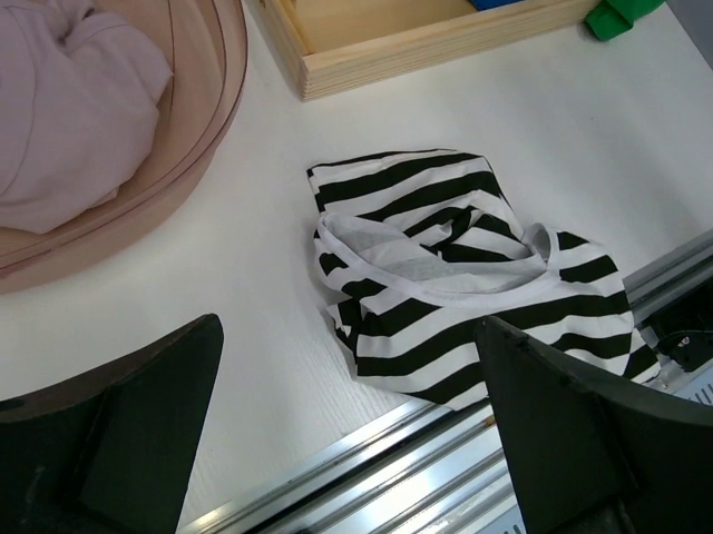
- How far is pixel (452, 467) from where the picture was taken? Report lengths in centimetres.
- 39.0 centimetres or so.
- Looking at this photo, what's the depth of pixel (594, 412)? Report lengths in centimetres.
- The camera is 7.9 centimetres from pixel (594, 412).
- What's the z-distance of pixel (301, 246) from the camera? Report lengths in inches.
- Its depth is about 16.2 inches.
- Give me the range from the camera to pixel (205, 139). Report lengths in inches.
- I'd say 12.2 inches.
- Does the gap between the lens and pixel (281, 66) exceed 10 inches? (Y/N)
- Y
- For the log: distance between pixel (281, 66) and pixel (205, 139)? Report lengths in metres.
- 0.195 metres or so.
